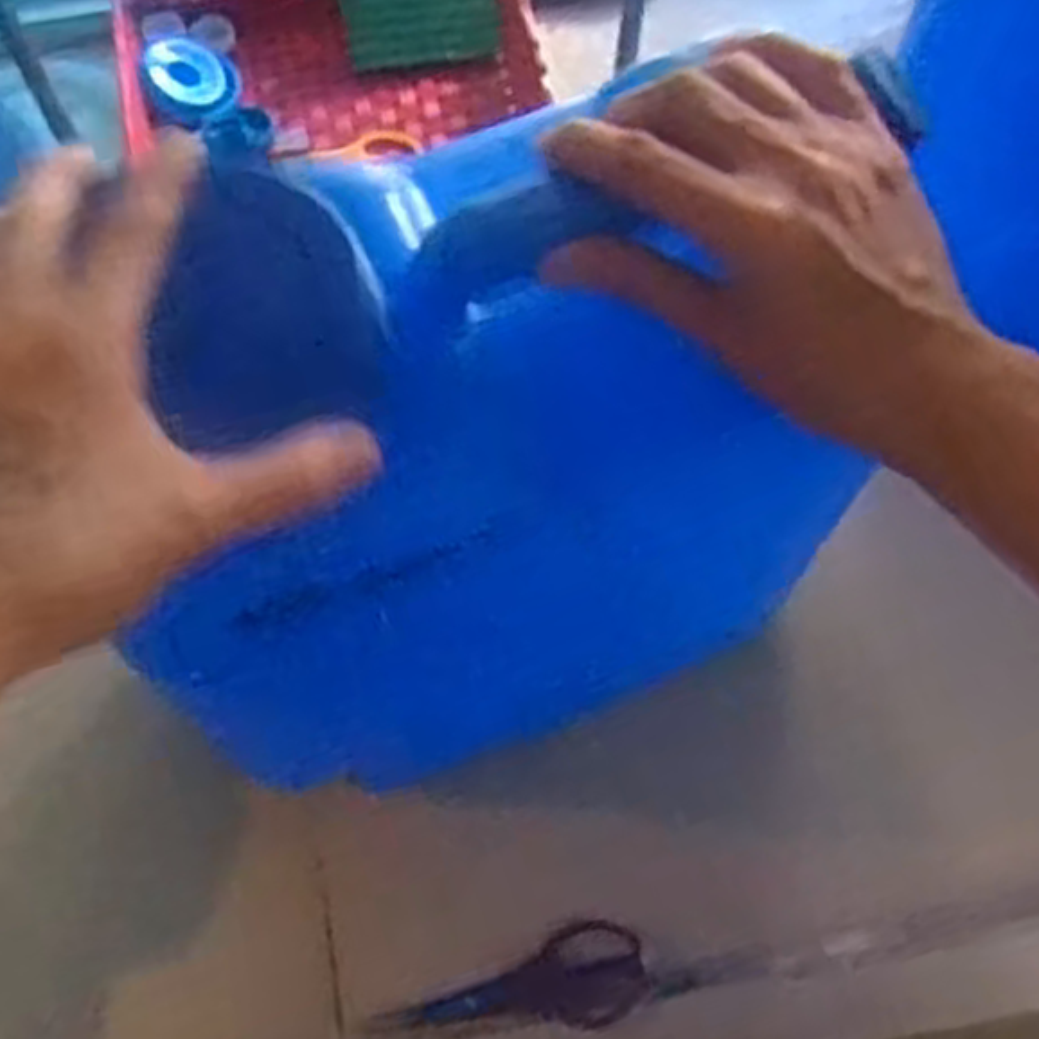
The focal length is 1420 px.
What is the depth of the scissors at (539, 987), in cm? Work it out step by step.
Opposite edges: (378, 1016), (626, 1014)
Physical span across the line of sight ≈ 13.1 cm
Apparent span = √((626 − 378)² + (1016 − 1014)²) = 248 px
Depth = focal length × physical span ÷ apparent span = 1420 × 13.1 ÷ 248 = 75.0 cm
